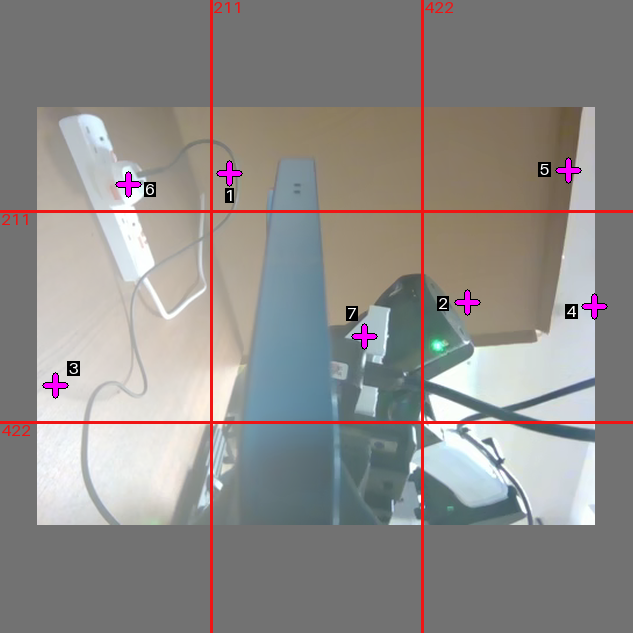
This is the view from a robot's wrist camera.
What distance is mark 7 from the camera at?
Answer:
about 7.3 in
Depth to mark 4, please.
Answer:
about 99.9 in
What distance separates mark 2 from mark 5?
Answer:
about 13.1 in
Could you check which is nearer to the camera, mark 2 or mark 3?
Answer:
mark 3
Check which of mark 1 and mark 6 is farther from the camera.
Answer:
mark 1
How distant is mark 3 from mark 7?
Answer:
about 13.3 in
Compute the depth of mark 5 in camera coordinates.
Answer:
about 30.1 in
